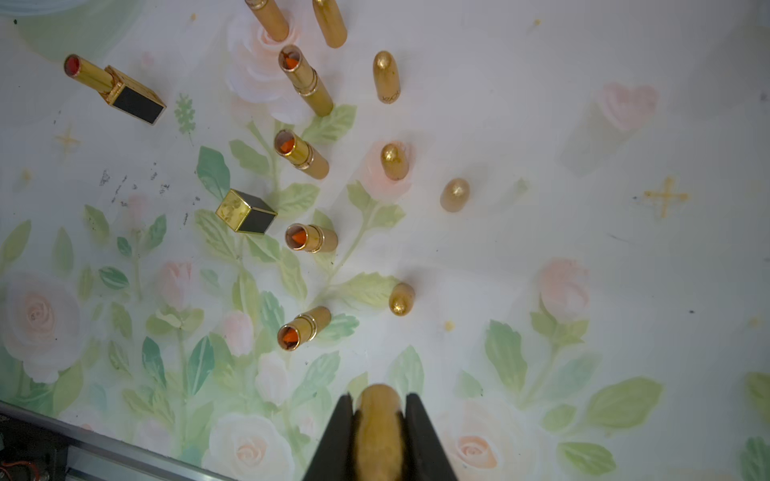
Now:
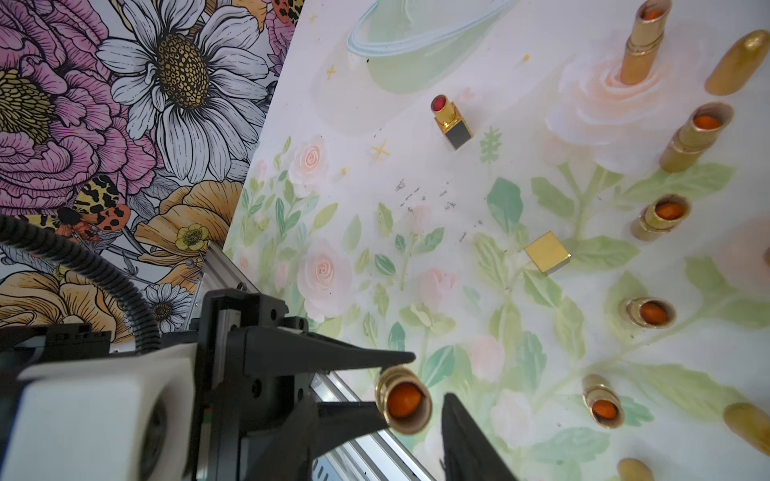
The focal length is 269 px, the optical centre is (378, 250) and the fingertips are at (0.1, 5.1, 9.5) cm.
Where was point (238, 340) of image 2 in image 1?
out of view
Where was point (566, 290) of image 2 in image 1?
[281, 241]
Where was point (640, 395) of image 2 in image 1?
[347, 308]
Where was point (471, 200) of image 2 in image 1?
[183, 177]
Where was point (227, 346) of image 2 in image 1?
out of view
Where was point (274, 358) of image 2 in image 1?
out of view
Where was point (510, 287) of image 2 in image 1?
[240, 255]
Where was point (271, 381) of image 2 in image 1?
out of view
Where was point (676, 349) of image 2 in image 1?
[358, 260]
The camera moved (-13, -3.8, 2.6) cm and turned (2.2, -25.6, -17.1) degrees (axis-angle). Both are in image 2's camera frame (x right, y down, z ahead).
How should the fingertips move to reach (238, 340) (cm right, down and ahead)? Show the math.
Match in image 1: out of view, so can't triangulate
Estimated depth: about 12.6 cm
Right of the camera: about -6.5 cm
Down from the camera: about 3.9 cm
From the fingertips = (right, down, depth) - fingertips = (-6.5, 3.9, 12.6) - (0.1, 5.1, 9.5) = (-6.6, -1.2, 3.1) cm
Between the fingers? no
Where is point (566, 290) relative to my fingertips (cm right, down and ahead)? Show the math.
Match in image 1: (281, 241)
Lens distortion: small
With the camera's turn undone = (281, 241) rotated by (-2.2, 25.6, 17.1) degrees = (409, 242)
Shift in x = 409 - 566 = -157 px
Pixels from centre = 409 - 378 = 31 px
Depth = (focal length * move right - pixels from centre * move ahead) / shift = (269 * (-13) - 31 * 2.6) / (-157) = (-3497 - 80.6) / (-157) = -3577.6 / (-157) = 22.8 cm
Right of the camera: about 16.0 cm
Down from the camera: about 3.1 cm
From the fingertips = (right, down, depth) - fingertips = (16.0, 3.1, 22.8) - (0.1, 5.1, 9.5) = (15.9, -2.0, 13.3) cm
Between the fingers? no
